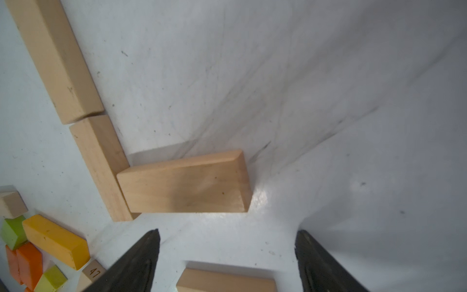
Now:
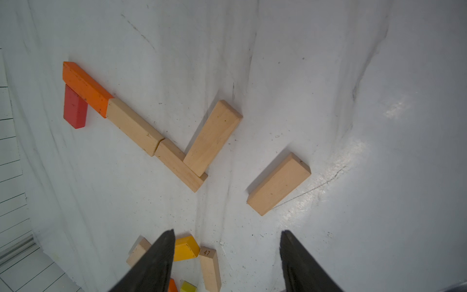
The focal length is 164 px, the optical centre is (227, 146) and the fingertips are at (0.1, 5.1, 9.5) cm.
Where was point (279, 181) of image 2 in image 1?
out of view
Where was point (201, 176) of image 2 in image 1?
[133, 212]
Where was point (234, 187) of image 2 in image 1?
[172, 247]
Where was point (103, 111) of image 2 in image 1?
out of view
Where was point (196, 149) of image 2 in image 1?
[148, 181]
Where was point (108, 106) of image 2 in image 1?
out of view
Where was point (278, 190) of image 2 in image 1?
out of view
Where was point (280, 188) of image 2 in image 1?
out of view
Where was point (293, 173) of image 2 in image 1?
out of view
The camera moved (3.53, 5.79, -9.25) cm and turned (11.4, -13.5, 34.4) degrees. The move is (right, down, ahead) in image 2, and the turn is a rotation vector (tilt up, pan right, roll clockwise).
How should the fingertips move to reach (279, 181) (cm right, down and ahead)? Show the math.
Same point in image 1: out of view, so can't triangulate
Estimated depth ≈ 17.3 cm
Right of the camera ≈ 5.4 cm
Down from the camera ≈ 3.5 cm
Offset = (right, down, depth) − fingertips = (5.4, 3.5, 17.3) − (0.1, 5.1, 9.5) = (5.3, -1.6, 7.8) cm
Would the fingertips close on that exact spot? no
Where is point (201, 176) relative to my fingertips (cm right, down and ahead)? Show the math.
Same point in image 1: (133, 212)
Lens distortion: small
Without the rotation = (133, 212) rotated by (-11.4, 13.5, -34.4) degrees = (233, 280)
Parallax in y = 280 − 176 = 104 px
Pixels from centre = 280 − 146 = 134 px
Depth = (focal length × move down − pixels from centre × move ahead) ÷ parallax = (164 × 5.79 − 134 × (-9.25)) ÷ 104 = (949.56 − (-1239.5)) ÷ 104 = 2189.06 ÷ 104 = 21.0 cm
Right of the camera ≈ -3.4 cm
Down from the camera ≈ 3.6 cm
Offset = (right, down, depth) − fingertips = (-3.4, 3.6, 21.0) − (0.1, 5.1, 9.5) = (-3.5, -1.5, 11.5) cm
Would the fingertips close on that exact spot? no
